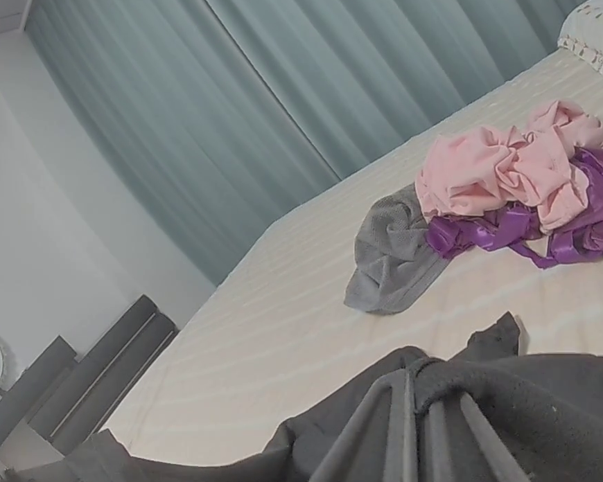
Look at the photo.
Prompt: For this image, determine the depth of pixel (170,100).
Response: Roughly 2.121 meters.

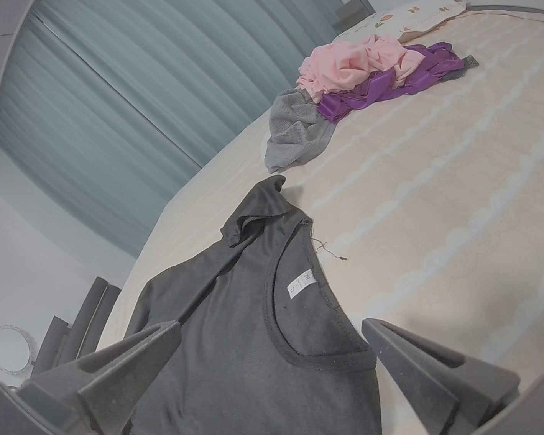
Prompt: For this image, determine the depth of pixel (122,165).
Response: Roughly 1.514 meters.

